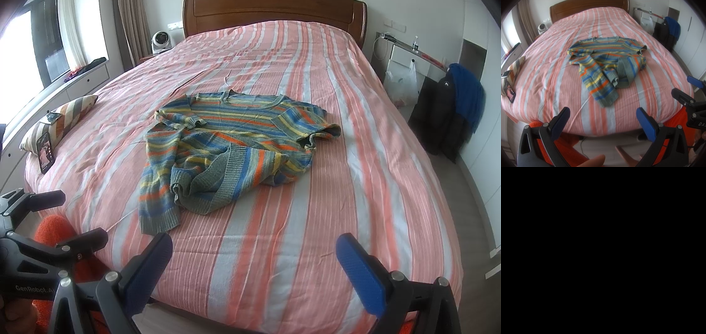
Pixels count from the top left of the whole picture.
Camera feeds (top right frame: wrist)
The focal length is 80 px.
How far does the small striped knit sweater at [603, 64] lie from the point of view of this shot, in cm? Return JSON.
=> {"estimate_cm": 29.0}
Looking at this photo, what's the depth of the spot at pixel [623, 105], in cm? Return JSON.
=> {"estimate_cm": 23.3}
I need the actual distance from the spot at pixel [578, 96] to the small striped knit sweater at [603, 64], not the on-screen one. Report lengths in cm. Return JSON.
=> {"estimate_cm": 14.7}
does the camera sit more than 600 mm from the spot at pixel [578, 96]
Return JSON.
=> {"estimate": false}
